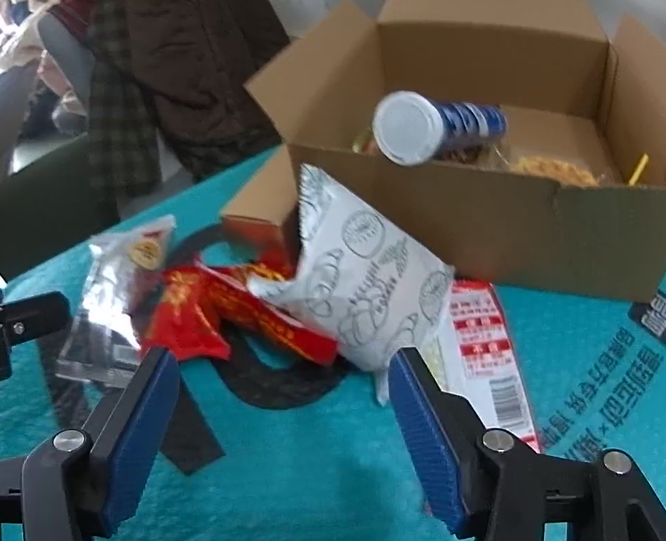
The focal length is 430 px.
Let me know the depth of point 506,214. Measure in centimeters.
20.2 centimeters
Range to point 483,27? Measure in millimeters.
331 millimeters
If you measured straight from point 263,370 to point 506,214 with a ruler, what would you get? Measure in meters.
0.150 meters
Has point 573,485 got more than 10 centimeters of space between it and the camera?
no
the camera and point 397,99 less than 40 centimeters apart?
yes
